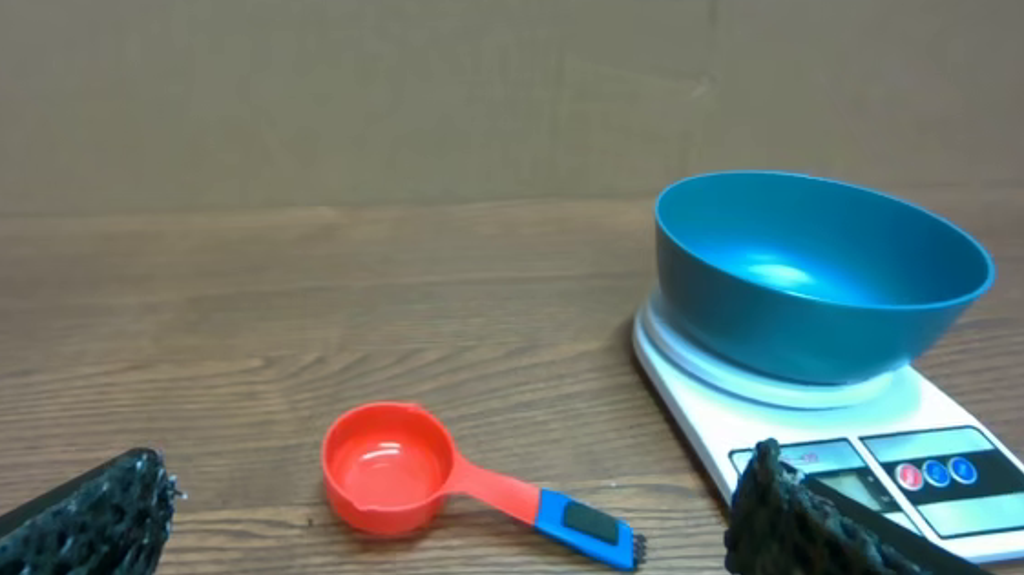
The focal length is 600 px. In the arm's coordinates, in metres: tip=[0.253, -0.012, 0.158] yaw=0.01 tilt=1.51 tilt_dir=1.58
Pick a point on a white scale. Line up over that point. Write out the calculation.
White scale: pixel (897, 464)
Spot straight below the gripper: below the image
Gap right in the image: about 0.220 m
Gap up in the image: about 0.140 m
Image right, in the arm's axes = (cos(yaw), sin(yaw)) = (cos(0.01), sin(0.01)) = (1.000, 0.010)
Image up, in the arm's axes = (-sin(yaw), cos(yaw)) = (-0.010, 1.000)
Move = gap right * image right + gap up * image up = 0.220 * (1.000, 0.010) + 0.140 * (-0.010, 1.000) = (0.219, 0.142) m
Goal = tip + move = (0.253, -0.012) + (0.219, 0.142) = (0.472, 0.130) m
Distance to move = sqrt(0.219^2 + 0.142^2) = 0.261 m
Already lined up (within 0.02 m)? 0.261 >= 0.02, so no
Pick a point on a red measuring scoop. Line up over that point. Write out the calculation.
Red measuring scoop: pixel (395, 470)
Spot straight below the gripper: below the image
Gap right in the image: about -0.028 m
Gap up in the image: about 0.142 m
Image right, in the arm's axes = (cos(yaw), sin(yaw)) = (cos(0.01), sin(0.01)) = (1.000, 0.010)
Image up, in the arm's axes = (-sin(yaw), cos(yaw)) = (-0.010, 1.000)
Move = gap right * image right + gap up * image up = -0.028 * (1.000, 0.010) + 0.142 * (-0.010, 1.000) = (-0.029, 0.142) m
Goal = tip + move = (0.253, -0.012) + (-0.029, 0.142) = (0.224, 0.130) m
Distance to move = sqrt((-0.029)^2 + 0.142^2) = 0.145 m
Already lined up (within 0.02 m)? 0.145 >= 0.02, so no
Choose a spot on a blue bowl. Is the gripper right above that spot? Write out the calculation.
Blue bowl: pixel (822, 276)
Spot straight below the gripper: below the image
Gap right in the image: about 0.244 m
Gap up in the image: about 0.273 m
Image right, in the arm's axes = (cos(yaw), sin(yaw)) = (cos(0.01), sin(0.01)) = (1.000, 0.010)
Image up, in the arm's axes = (-sin(yaw), cos(yaw)) = (-0.010, 1.000)
Move = gap right * image right + gap up * image up = 0.244 * (1.000, 0.010) + 0.273 * (-0.010, 1.000) = (0.241, 0.275) m
Goal = tip + move = (0.253, -0.012) + (0.241, 0.275) = (0.494, 0.263) m
Distance to move = sqrt(0.241^2 + 0.275^2) = 0.366 m
Lined up (within 0.02 m)? 0.366 >= 0.02, so no
